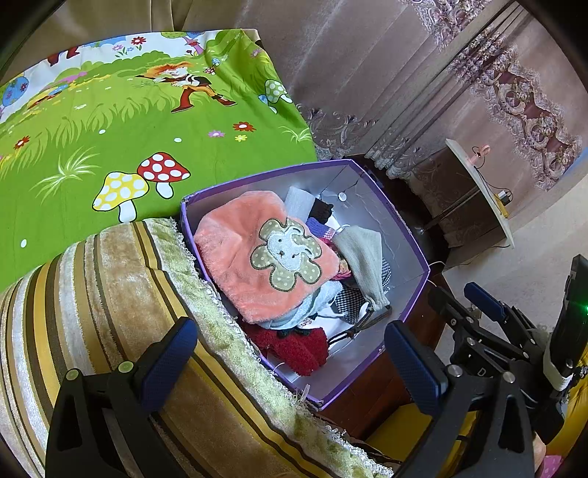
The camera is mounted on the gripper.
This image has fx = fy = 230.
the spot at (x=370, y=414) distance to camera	80cm
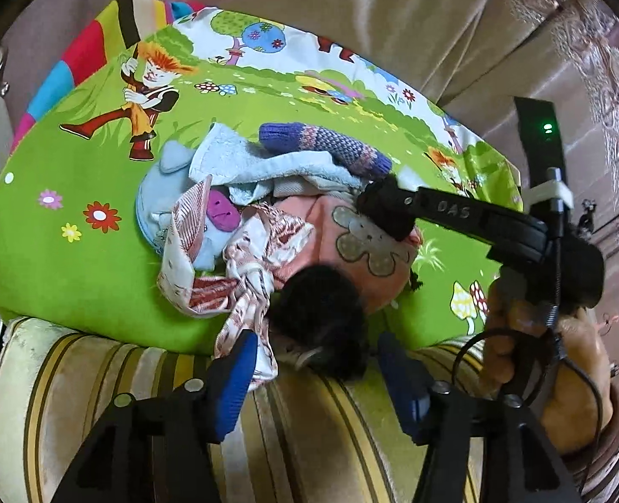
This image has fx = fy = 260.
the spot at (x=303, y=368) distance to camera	15cm
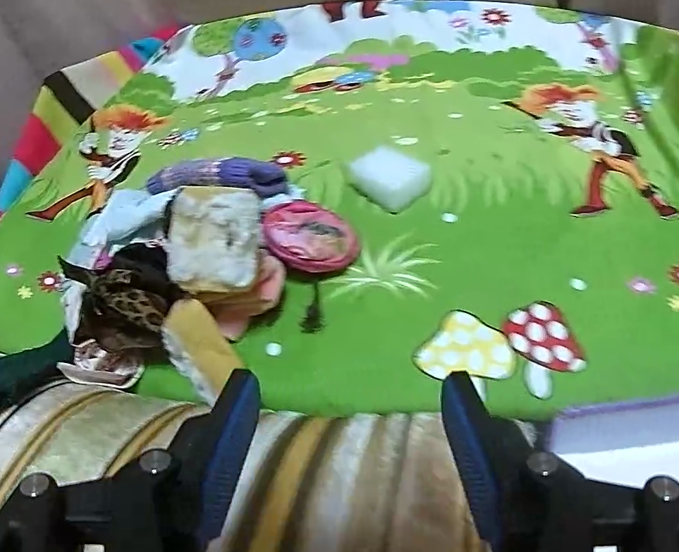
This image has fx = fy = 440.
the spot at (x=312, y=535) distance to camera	15cm
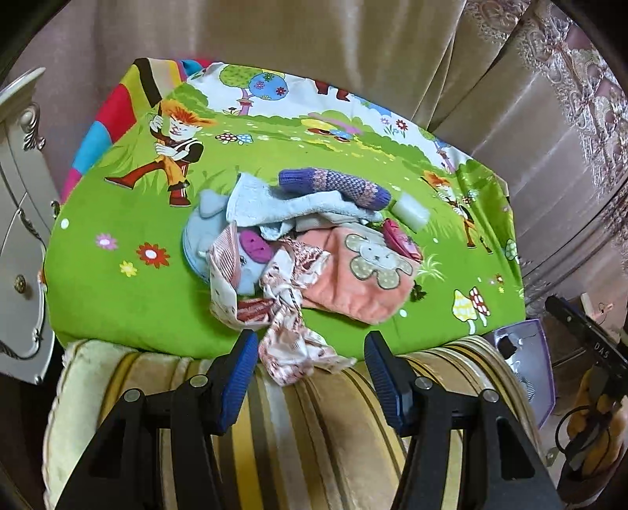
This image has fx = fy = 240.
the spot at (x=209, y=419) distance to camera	6cm
